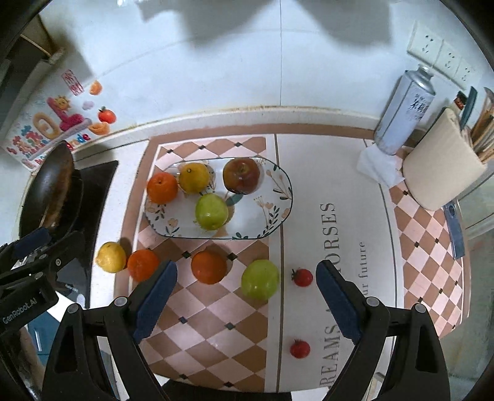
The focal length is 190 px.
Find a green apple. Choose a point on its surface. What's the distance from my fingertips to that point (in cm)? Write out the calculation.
Where the fingertips would meet: at (247, 262), depth ≈ 12.9 cm
Green apple: at (211, 209), depth ≈ 29.2 cm
Forward = object depth - fingertip depth = 29.2 - 12.9 = 16.3 cm
Right of the fingertips ≈ -5.3 cm
Down from the fingertips ≈ -3.7 cm
Straight-line distance = sqrt(forward^2 + right^2 + down^2) = sqrt(16.3^2 + (-5.3)^2 + (-3.7)^2) = 17.5 cm
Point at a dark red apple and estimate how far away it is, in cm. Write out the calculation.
Position in the image: (240, 171)
Edge pixels: (223, 176), (259, 176)
Apparent size = 259 - 223 = 36 px
Physical size ≈ 6.0 cm
Distance = focal length * physical size / apparent size = 190 * 6.0 / 36 = 31.7 cm
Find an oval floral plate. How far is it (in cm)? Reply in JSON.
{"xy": [258, 213], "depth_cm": 33.3}
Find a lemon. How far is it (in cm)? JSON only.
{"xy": [112, 258], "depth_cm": 28.4}
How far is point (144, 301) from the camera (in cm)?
7.1
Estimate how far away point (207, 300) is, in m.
0.29
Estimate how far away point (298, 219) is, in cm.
33.0
